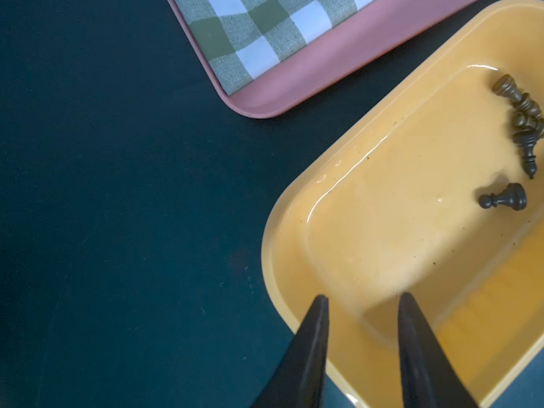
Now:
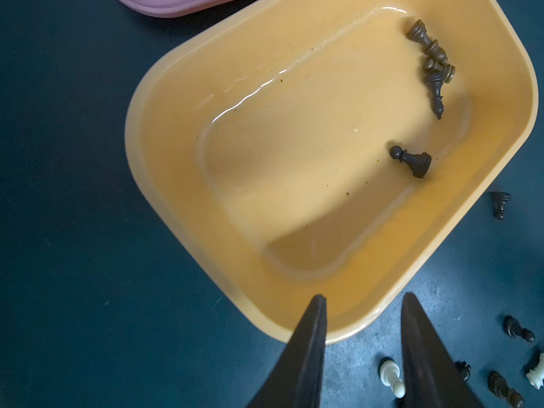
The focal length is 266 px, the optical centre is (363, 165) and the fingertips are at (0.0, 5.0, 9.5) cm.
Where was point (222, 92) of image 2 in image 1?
[322, 180]
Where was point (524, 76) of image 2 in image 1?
out of view
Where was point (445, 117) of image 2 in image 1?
[538, 176]
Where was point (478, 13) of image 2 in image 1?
out of view
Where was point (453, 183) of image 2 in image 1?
out of view
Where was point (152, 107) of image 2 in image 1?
[279, 213]
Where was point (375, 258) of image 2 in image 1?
[467, 336]
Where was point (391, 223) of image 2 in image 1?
[479, 295]
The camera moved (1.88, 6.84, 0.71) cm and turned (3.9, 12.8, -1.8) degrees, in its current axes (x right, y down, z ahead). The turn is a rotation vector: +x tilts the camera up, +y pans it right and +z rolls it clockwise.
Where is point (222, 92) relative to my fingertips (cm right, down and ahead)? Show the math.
Match in image 1: (322, 180)
Lens distortion: small
Without the rotation = (322, 180) rotated by (-3.9, -12.8, 1.8) degrees = (257, 197)
Parallax in y = 197 - 92 = 105 px
Pixels from centre = 197 - 165 = 32 px
Depth = (focal length * move down - pixels from centre * move ahead) / parallax = (266 * 6.84 - 32 * 0.71) / 105 = (1819.44 - 22.72) / 105 = 1796.72 / 105 = 17.1 cm
Right of the camera ≈ -9.1 cm
Down from the camera ≈ -4.4 cm
Offset = (right, down, depth) - fingertips = (-9.1, -4.4, 17.1) - (0.0, 5.0, 9.5) = (-9.1, -9.4, 7.6) cm
Between the fingers? no
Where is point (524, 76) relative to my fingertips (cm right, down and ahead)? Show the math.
Match in image 1: out of view, so can't triangulate
Depth by eye ≈ 19.6 cm
Right of the camera ≈ 11.9 cm
Down from the camera ≈ -6.1 cm
Offset = (right, down, depth) - fingertips = (11.9, -6.1, 19.6) - (0.0, 5.0, 9.5) = (11.9, -11.1, 10.1) cm
Between the fingers? no
